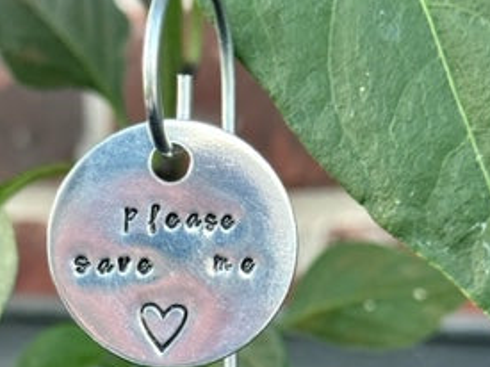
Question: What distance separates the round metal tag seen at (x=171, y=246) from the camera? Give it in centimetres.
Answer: 27.8 centimetres

